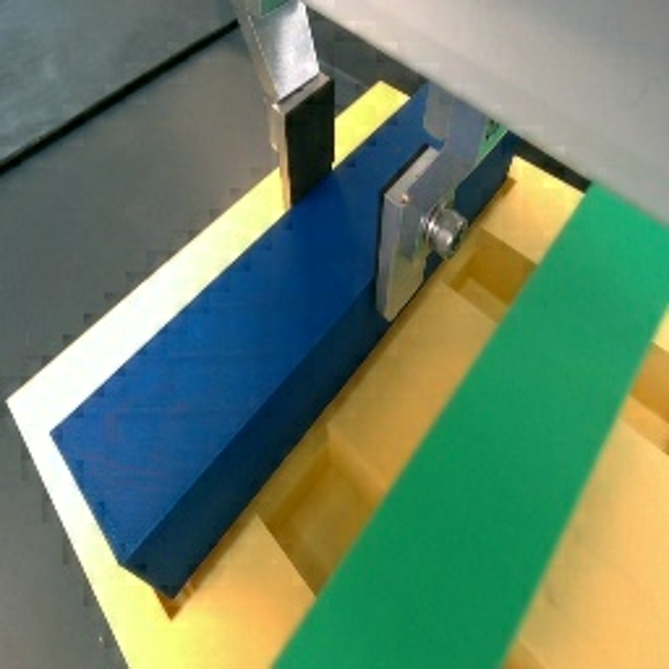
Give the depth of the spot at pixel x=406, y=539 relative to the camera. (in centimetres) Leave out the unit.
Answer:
9.9
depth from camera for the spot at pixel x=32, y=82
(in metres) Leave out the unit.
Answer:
0.331
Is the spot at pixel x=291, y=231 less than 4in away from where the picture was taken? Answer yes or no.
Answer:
No.
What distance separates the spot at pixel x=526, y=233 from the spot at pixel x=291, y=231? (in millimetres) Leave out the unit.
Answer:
107
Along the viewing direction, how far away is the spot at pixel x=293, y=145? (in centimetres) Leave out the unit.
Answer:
14.1
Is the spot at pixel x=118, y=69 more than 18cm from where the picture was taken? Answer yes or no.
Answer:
Yes.
